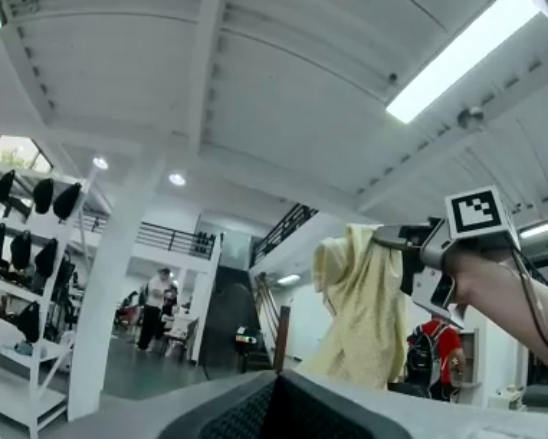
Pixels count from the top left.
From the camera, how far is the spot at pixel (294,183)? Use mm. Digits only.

2461

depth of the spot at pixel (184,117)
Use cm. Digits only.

201.5

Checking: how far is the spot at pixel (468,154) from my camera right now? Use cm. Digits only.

168.9

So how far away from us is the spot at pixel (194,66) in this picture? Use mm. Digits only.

1362

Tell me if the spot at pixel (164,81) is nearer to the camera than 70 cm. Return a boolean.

False

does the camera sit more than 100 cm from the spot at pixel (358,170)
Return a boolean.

True

